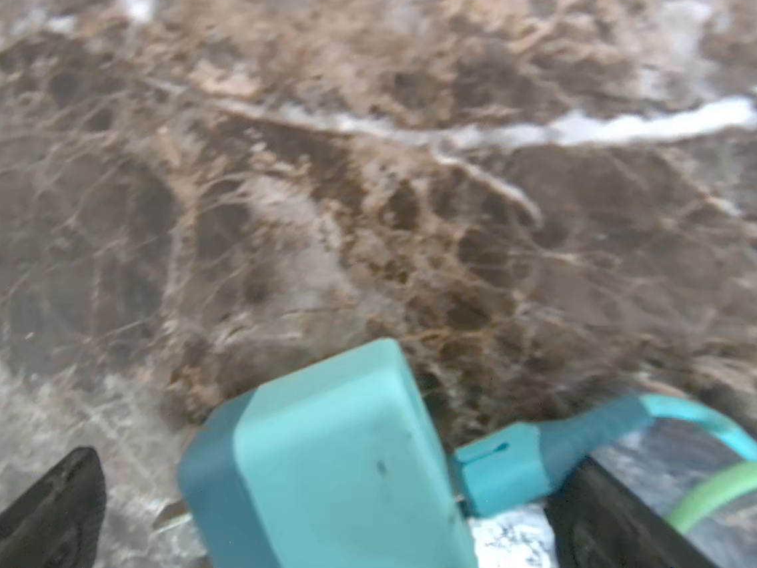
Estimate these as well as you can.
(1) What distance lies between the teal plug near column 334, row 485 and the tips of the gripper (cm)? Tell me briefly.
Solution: 1.8 centimetres in a straight line.
